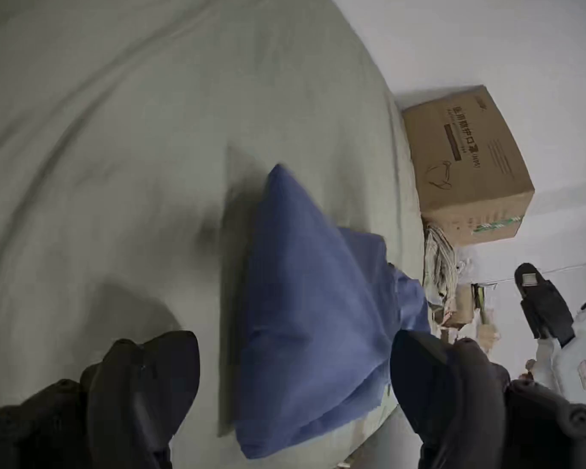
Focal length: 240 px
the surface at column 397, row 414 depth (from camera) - 0.383 m.
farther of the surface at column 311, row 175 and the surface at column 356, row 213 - The surface at column 356, row 213.
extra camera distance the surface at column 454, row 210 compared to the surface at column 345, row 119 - 0.484 m.
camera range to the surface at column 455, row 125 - 0.873 m.
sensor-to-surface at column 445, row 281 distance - 0.792 m.
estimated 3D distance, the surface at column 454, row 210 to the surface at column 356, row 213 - 0.761 m.
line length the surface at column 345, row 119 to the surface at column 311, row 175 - 0.170 m.
